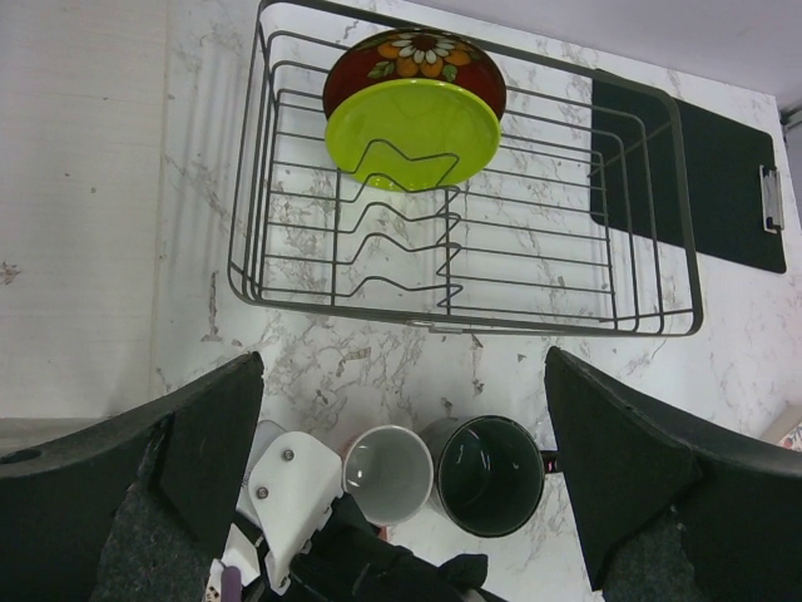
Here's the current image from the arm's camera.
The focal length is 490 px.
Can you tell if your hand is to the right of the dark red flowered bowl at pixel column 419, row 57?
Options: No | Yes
No
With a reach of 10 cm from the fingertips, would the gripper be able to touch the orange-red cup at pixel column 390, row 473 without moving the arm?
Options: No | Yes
No
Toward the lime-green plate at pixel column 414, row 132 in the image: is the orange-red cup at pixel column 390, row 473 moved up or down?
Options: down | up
up
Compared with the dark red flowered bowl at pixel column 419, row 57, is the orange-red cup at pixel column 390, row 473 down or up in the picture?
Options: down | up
down
